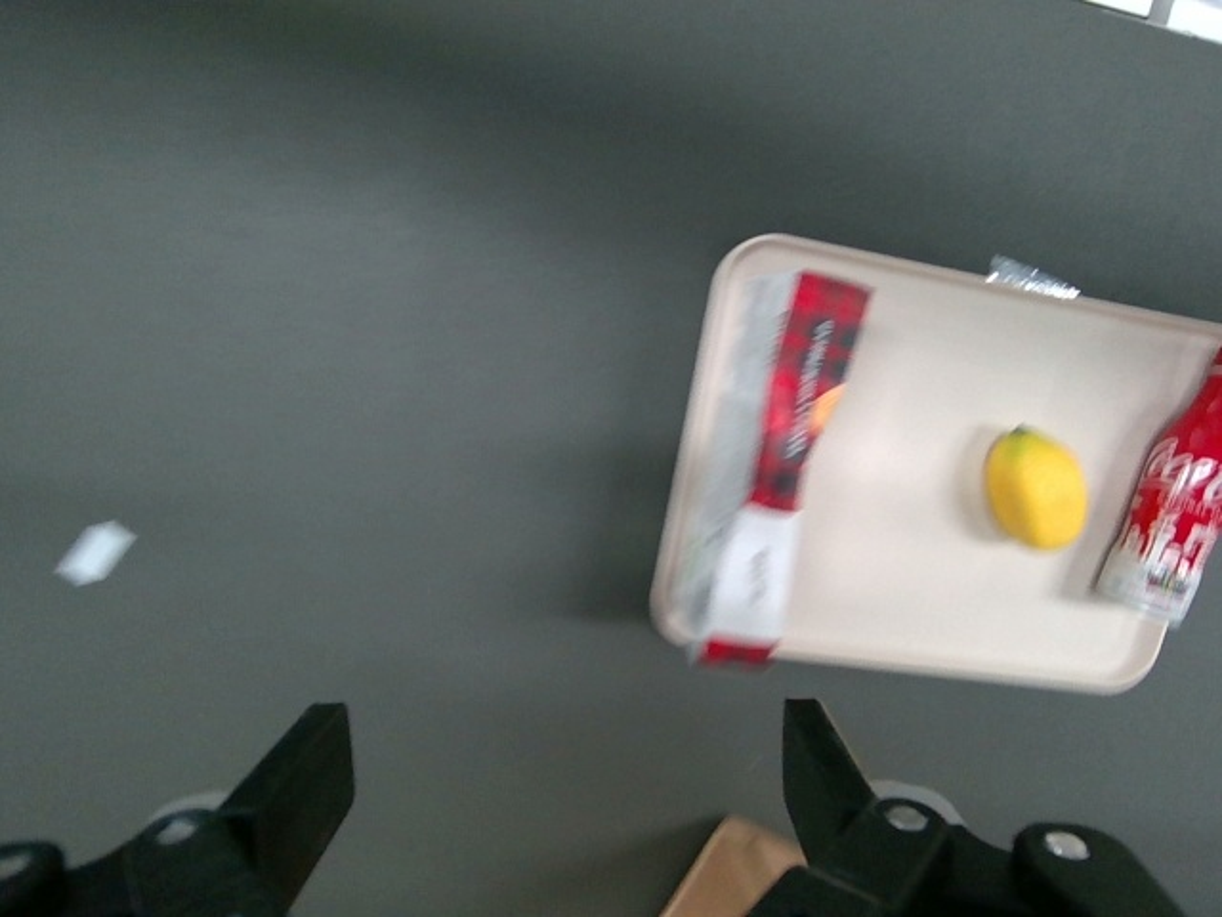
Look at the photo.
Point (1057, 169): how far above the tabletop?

0mm

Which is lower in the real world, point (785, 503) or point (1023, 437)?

point (1023, 437)

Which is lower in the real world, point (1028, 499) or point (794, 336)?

point (1028, 499)

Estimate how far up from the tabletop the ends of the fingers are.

310mm

